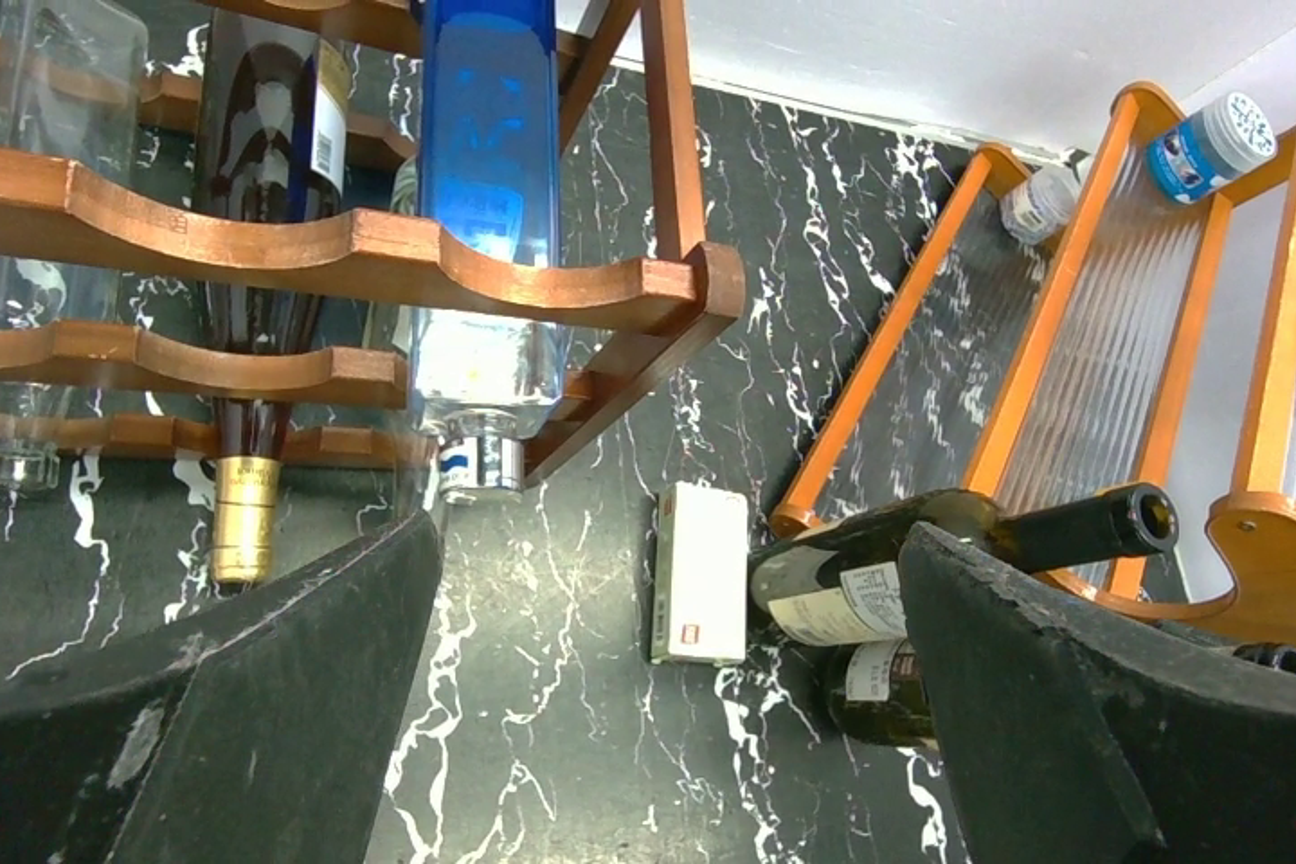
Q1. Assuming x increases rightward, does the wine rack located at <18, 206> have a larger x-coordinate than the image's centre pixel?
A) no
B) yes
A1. A

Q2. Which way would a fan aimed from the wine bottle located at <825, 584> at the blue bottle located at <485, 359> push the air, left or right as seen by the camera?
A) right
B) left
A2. B

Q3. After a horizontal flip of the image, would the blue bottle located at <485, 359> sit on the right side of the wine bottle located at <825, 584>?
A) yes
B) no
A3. A

